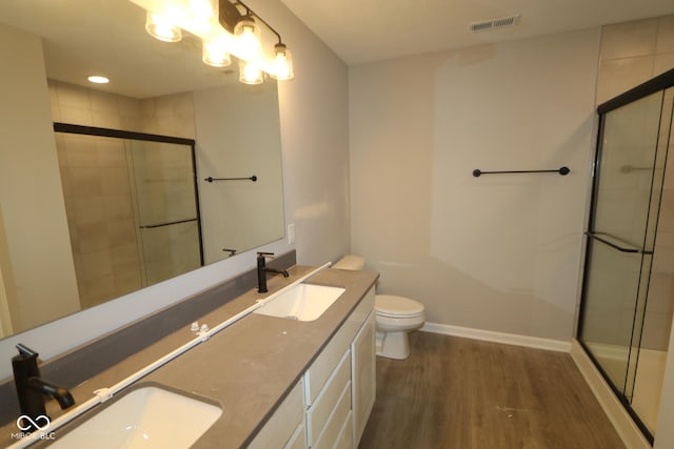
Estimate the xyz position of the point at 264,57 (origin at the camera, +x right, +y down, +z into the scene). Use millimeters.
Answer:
(-371, -862, 1615)

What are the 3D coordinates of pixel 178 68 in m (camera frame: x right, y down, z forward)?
(-0.65, -0.64, 1.28)

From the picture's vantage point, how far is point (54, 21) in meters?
0.87

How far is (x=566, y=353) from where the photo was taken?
247 cm

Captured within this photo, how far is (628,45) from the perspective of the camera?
6.84 ft

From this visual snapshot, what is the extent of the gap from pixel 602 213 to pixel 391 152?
1.60m

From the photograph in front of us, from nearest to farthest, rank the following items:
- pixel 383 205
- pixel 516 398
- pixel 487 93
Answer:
1. pixel 516 398
2. pixel 487 93
3. pixel 383 205

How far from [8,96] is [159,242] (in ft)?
1.88

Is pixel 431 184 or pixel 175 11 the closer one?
pixel 175 11

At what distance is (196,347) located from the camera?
1038mm

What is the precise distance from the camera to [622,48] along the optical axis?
2.10 meters

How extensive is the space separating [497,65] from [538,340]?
219cm

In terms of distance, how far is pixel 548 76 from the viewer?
89.6 inches

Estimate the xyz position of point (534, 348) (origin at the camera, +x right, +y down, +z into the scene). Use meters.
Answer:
(1.60, 1.01, 2.55)

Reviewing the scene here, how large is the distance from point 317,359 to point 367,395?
829 mm

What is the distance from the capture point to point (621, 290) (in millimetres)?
2109

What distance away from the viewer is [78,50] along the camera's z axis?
0.93 meters

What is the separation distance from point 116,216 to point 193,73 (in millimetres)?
704

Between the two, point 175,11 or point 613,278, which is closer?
point 175,11

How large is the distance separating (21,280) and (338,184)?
206 cm

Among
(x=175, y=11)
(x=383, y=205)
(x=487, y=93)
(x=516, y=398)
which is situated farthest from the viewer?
(x=383, y=205)

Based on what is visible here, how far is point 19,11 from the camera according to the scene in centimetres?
78

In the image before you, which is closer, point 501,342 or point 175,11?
point 175,11
